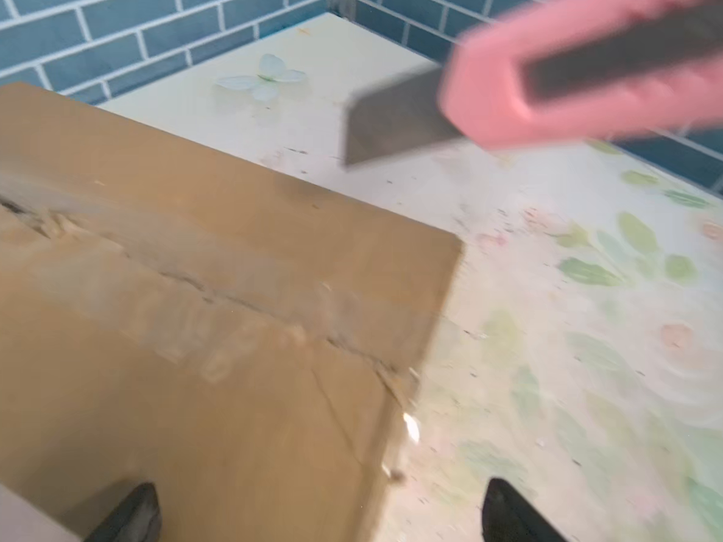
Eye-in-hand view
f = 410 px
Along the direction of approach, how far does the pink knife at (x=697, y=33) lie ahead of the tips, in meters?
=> Approximately 0.011 m
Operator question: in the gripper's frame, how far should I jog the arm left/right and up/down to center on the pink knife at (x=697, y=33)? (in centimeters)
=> 6.1 cm right / 8.9 cm up
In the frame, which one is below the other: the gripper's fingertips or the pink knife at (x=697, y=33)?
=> The gripper's fingertips
